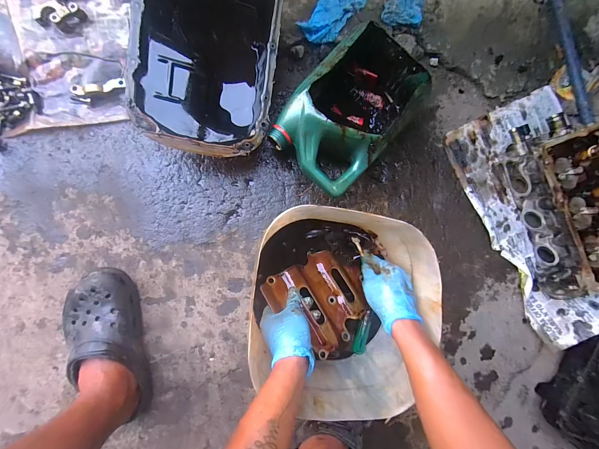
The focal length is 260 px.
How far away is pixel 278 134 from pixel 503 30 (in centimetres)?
60.4

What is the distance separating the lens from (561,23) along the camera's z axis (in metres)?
0.623

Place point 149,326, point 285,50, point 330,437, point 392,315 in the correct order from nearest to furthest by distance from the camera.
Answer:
point 392,315 → point 330,437 → point 149,326 → point 285,50

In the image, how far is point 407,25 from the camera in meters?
0.559

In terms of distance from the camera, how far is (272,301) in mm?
445

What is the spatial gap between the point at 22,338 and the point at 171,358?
249 mm

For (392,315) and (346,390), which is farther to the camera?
(346,390)

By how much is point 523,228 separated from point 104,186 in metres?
0.896

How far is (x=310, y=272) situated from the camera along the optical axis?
1.610 ft

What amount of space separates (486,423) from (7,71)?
88.6 centimetres

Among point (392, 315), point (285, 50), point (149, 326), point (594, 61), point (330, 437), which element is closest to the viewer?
point (392, 315)

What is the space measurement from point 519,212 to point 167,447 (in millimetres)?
889

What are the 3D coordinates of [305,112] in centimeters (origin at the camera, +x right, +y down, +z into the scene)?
(1.0, -18.4, 42.2)

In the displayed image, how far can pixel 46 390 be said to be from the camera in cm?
45.0

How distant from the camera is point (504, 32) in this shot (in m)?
0.598

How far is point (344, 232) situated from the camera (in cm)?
51.8

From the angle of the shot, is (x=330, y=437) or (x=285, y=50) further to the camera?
(x=285, y=50)

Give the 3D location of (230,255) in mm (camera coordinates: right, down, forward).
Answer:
(-137, 62, 510)

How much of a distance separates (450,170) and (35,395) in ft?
3.007

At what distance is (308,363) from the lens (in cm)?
36.2

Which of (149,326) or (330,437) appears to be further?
(149,326)

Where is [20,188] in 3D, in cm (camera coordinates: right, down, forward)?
(-49.3, -6.3, 45.5)

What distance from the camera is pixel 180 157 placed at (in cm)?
49.9
